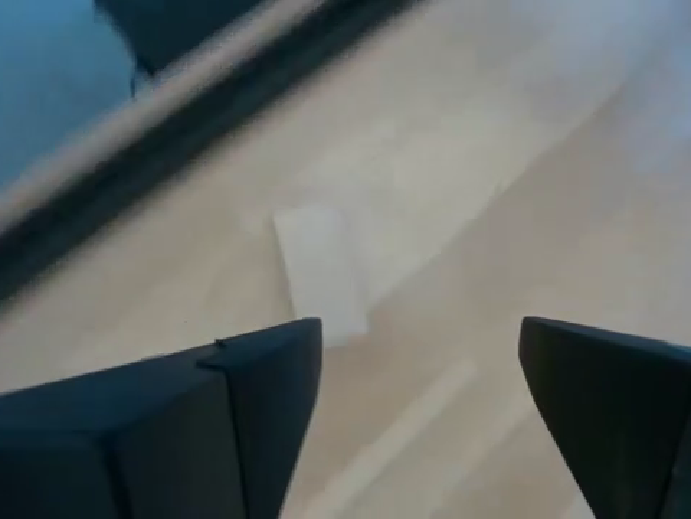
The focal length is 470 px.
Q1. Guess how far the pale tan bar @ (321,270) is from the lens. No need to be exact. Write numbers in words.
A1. twenty-one centimetres

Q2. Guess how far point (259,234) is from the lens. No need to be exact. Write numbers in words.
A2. twenty-two centimetres

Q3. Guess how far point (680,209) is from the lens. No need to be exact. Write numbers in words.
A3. twenty-six centimetres

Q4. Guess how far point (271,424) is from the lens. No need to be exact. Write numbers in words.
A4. eight centimetres

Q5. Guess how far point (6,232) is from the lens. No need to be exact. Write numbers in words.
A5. nineteen centimetres

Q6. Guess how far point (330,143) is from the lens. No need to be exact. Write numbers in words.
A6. twenty-three centimetres

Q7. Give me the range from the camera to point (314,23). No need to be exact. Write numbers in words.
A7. twenty-two centimetres

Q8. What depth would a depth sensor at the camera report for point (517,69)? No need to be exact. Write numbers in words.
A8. twenty-five centimetres

